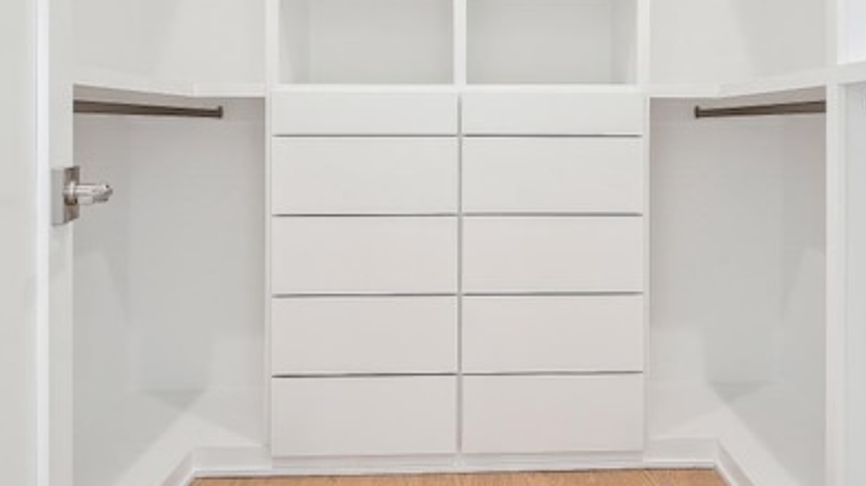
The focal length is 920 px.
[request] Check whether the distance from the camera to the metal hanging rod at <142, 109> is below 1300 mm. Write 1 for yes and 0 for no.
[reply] 0
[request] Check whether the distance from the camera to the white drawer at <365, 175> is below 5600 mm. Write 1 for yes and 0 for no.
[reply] 1
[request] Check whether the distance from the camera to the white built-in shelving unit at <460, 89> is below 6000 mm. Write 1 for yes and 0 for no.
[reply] 1
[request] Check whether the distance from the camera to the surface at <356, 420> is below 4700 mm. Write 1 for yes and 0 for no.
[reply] 1
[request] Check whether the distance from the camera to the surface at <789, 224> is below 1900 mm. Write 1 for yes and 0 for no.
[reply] 0
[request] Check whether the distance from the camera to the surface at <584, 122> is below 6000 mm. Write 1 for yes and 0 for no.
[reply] 1
